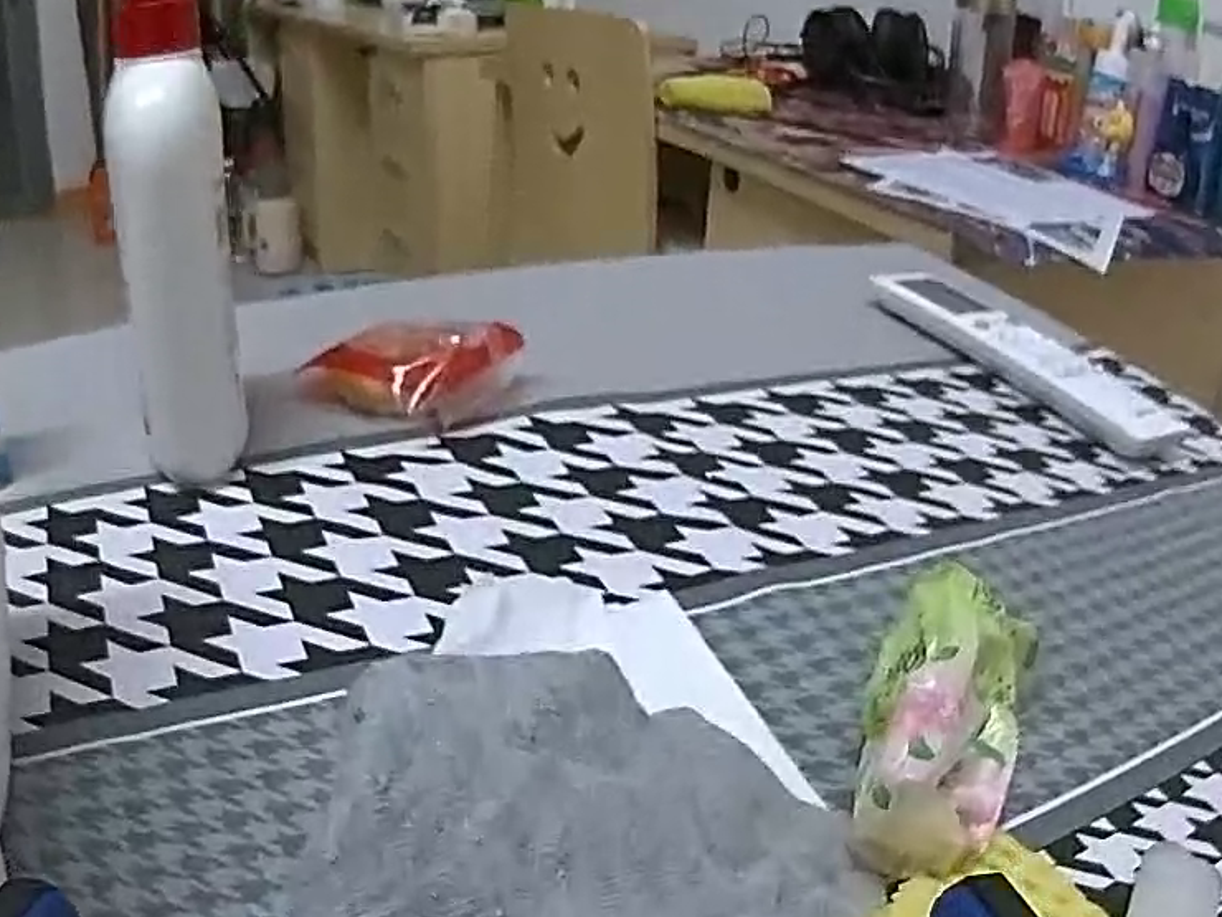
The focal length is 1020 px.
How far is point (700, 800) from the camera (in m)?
0.188
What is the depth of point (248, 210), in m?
2.695
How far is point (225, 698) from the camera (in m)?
0.259
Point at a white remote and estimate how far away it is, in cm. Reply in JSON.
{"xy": [975, 327], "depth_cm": 45.0}
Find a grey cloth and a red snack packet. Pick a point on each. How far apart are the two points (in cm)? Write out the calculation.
Grey cloth: at (535, 871), depth ≈ 14.7 cm
Red snack packet: at (425, 372), depth ≈ 37.4 cm
Gap in the image plane ≈ 12.7 cm
Depth gap = 37.4 - 14.7 = 22.7 cm
Total distance = √(gap in the image plane² + depth gap²) = √(12.7² + 22.7²) = 26.0 cm
